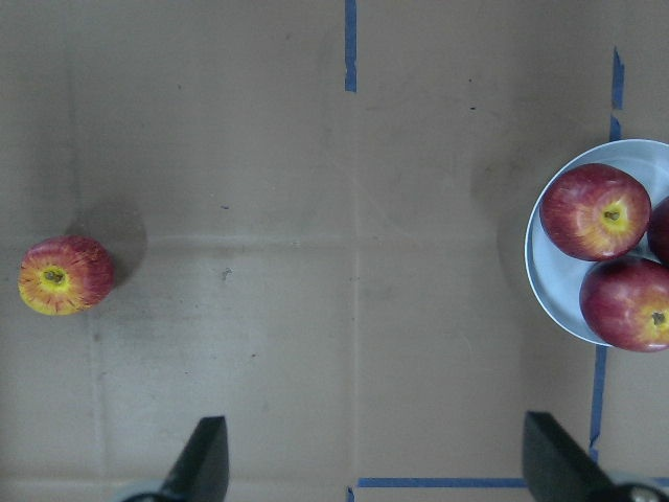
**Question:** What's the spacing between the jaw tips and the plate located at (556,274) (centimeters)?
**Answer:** ~33.9 cm.

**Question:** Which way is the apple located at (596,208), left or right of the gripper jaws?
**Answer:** Right.

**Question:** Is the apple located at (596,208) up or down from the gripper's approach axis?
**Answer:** Up.

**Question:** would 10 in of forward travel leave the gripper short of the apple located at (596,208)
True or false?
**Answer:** False.

